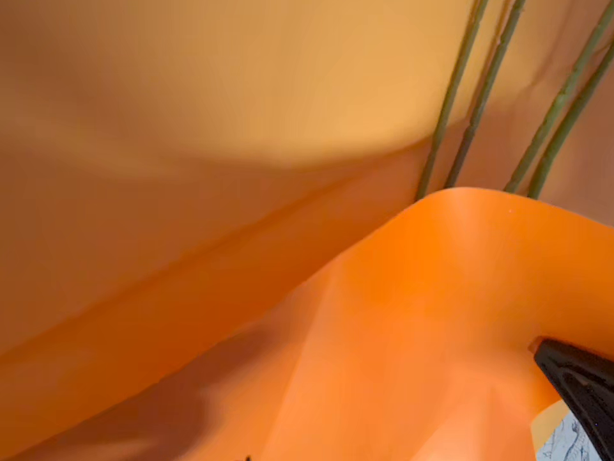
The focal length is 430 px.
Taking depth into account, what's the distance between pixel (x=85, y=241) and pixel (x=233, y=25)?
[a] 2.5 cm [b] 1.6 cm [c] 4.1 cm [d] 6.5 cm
d
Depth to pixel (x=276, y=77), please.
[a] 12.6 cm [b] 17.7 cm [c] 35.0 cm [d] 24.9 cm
a
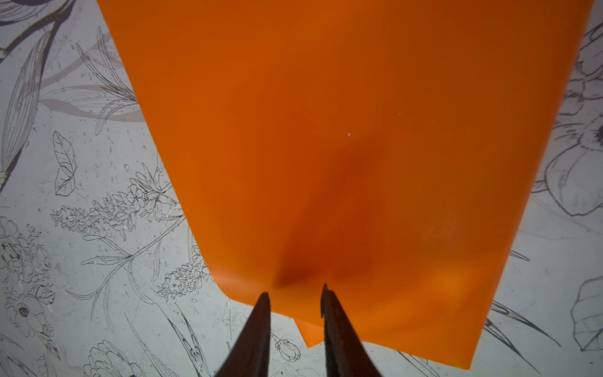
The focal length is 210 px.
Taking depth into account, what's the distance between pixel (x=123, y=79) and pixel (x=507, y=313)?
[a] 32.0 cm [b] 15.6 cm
a
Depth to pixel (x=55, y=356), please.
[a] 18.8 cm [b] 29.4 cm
b
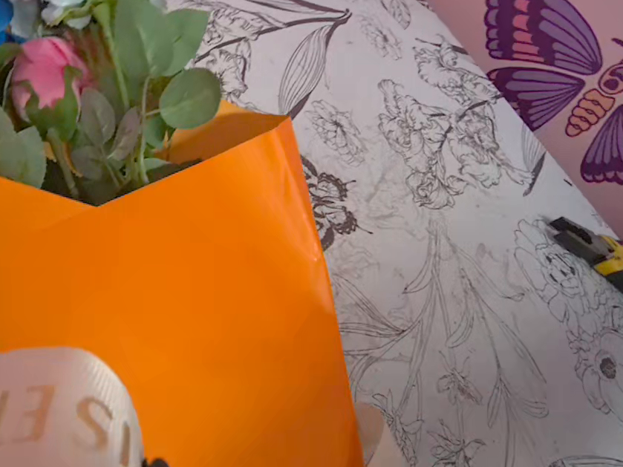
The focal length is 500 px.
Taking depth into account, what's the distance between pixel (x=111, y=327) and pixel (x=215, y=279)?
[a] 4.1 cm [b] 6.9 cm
b
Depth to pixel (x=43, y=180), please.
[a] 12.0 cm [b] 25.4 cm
b
